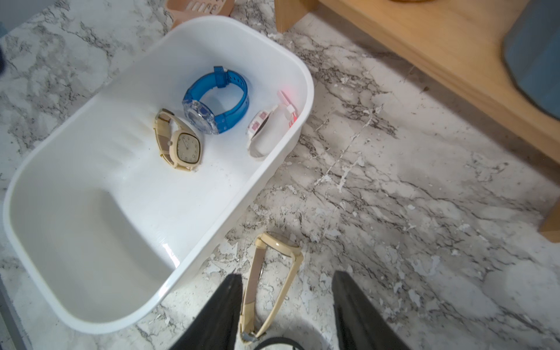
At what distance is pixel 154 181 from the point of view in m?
0.21

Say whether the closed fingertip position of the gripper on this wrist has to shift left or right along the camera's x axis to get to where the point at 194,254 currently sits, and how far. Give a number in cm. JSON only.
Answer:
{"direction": "left", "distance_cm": 5.7}

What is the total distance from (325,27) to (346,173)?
200 mm

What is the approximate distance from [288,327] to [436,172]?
20.1 centimetres

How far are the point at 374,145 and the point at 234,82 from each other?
17.8 centimetres

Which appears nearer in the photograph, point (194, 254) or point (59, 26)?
point (194, 254)

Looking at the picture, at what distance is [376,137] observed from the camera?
0.714 feet

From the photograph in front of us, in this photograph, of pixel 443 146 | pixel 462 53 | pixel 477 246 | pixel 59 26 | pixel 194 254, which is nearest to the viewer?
pixel 194 254

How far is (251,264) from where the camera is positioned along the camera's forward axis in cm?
18.5

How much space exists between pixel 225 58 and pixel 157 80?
74 millimetres

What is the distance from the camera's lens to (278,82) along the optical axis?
0.666 feet

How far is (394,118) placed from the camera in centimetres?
22.4

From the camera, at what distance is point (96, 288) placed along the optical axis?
0.479 ft

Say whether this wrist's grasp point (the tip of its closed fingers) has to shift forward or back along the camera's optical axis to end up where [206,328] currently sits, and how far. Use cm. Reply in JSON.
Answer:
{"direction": "back", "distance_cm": 3.2}

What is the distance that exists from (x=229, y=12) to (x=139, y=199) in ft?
0.88

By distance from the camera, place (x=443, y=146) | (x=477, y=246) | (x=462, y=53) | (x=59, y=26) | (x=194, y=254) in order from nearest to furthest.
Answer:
1. (x=194, y=254)
2. (x=462, y=53)
3. (x=477, y=246)
4. (x=443, y=146)
5. (x=59, y=26)

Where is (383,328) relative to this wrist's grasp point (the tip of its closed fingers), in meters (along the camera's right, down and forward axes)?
(0.032, -0.005, -0.034)

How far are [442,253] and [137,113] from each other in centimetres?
32.4

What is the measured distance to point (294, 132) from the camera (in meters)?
0.15

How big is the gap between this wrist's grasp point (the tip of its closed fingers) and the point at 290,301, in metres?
0.10

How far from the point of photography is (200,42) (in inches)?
8.11

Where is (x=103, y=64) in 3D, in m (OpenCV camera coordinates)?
(-0.247, -0.142, 0.273)

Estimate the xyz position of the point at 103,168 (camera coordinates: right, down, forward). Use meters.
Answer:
(-0.183, -0.005, 0.201)

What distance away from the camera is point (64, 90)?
26.2 cm

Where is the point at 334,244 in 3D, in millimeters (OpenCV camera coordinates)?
(51, 63, 186)

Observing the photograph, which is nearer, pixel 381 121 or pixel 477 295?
pixel 477 295

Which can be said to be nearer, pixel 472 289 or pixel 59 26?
pixel 472 289
